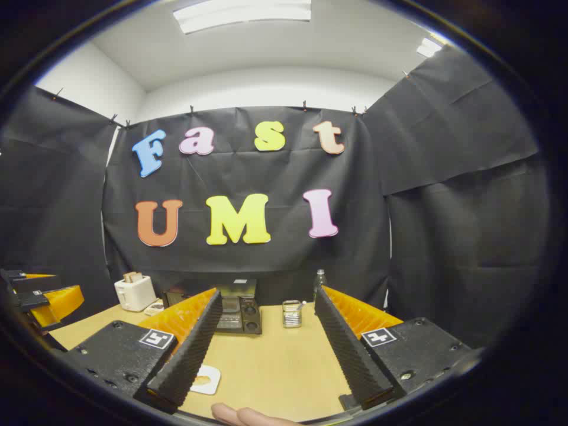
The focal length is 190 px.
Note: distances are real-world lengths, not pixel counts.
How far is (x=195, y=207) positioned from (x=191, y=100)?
1.224m

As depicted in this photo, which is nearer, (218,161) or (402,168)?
(402,168)

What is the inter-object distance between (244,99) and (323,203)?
43.85 inches

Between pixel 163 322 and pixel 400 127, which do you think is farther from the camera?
pixel 400 127

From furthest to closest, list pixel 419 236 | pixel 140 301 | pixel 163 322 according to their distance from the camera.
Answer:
1. pixel 419 236
2. pixel 140 301
3. pixel 163 322

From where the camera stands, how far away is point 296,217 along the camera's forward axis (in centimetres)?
102.9

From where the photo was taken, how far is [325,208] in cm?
104.9

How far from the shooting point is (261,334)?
21.86 inches

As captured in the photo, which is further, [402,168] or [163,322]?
[402,168]

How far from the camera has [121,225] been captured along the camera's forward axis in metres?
0.853

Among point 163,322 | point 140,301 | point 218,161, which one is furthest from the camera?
point 218,161

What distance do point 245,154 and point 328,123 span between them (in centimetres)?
63.7

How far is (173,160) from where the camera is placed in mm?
972

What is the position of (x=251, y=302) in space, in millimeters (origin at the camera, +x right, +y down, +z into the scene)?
(-100, 333, 553)

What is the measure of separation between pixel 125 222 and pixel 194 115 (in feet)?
3.037

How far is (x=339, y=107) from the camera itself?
1.234 meters

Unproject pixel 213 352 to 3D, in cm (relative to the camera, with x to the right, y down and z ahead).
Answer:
(-20.6, 49.8, 40.7)

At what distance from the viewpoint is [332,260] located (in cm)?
101.2

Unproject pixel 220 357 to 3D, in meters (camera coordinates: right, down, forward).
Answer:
(-0.176, 0.496, 0.388)

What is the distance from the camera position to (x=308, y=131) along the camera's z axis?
3.736 feet

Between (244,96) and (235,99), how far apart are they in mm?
78

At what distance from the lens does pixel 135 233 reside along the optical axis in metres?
0.874

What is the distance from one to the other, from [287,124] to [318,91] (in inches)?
24.81
